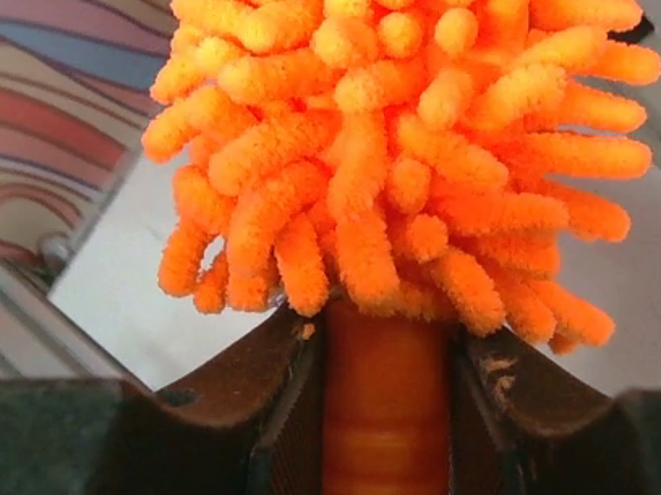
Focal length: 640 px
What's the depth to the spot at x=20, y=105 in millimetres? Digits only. 426
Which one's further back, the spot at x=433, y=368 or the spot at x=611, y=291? spot at x=611, y=291
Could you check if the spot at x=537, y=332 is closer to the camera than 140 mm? Yep.
